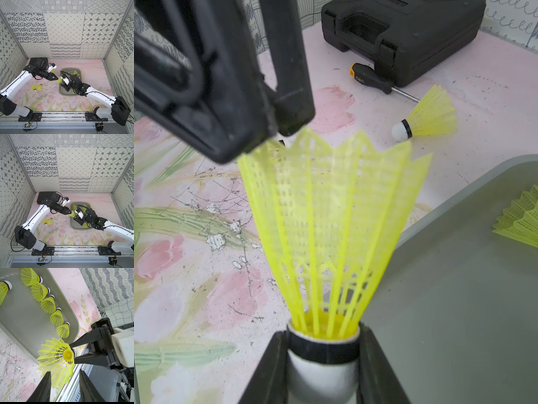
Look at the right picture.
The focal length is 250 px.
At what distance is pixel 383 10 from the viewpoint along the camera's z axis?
0.444 metres

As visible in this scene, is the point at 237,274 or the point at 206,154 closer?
the point at 206,154

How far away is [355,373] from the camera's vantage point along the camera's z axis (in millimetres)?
80

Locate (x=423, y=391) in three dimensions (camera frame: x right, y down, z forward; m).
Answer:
(0.076, 0.155, 0.228)

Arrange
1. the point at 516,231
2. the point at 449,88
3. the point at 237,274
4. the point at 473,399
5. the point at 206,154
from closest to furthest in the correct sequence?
the point at 206,154
the point at 473,399
the point at 516,231
the point at 237,274
the point at 449,88

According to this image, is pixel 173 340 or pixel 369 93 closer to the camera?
pixel 173 340

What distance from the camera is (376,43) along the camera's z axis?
1.355 feet

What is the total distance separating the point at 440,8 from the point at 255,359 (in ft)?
1.776

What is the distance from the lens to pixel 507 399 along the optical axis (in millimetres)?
221

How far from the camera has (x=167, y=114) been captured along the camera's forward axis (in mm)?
51

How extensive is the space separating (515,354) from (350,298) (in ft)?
0.786

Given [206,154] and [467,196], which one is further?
[467,196]

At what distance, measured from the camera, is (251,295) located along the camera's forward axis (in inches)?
11.22

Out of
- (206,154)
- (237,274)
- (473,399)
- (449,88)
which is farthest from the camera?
(449,88)

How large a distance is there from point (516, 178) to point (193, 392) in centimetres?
38.8

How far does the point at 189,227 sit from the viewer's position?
0.340 metres

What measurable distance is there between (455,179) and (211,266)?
330mm

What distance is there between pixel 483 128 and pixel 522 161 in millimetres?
127

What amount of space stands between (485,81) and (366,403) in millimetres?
478

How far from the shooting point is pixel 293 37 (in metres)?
0.084

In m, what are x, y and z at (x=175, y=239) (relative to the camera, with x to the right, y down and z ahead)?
(-0.223, 0.048, 0.332)

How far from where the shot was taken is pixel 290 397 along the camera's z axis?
0.201 metres

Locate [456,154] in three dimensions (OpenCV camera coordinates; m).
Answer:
(0.162, -0.061, 0.355)
